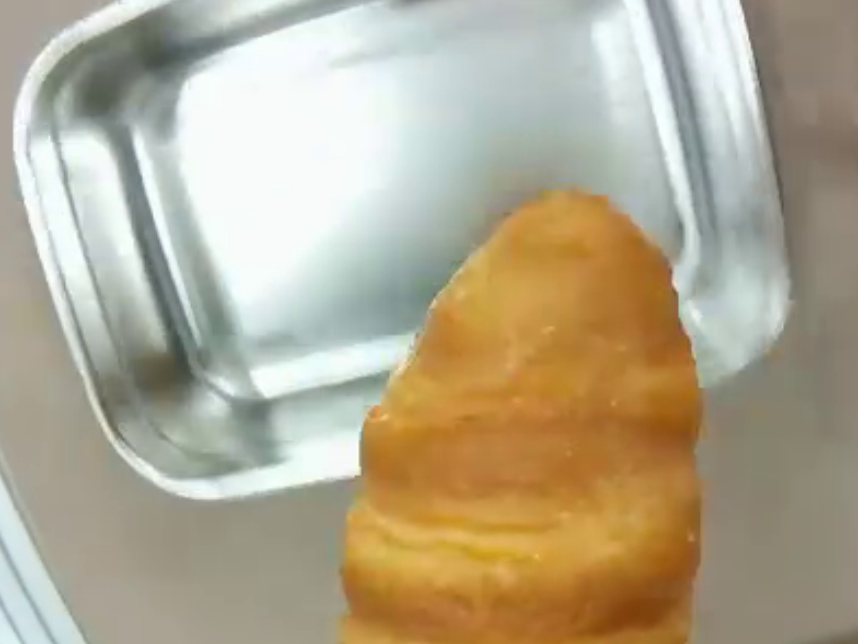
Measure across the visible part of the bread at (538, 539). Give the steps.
Real span ≈ 4.8 cm
Endpoints: (346, 528), (696, 548)
Span in the image = √((696 - 346)² + (548 - 528)²) = 351 px
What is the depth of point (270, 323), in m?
0.241
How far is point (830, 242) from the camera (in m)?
0.237
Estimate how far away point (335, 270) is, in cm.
23.7
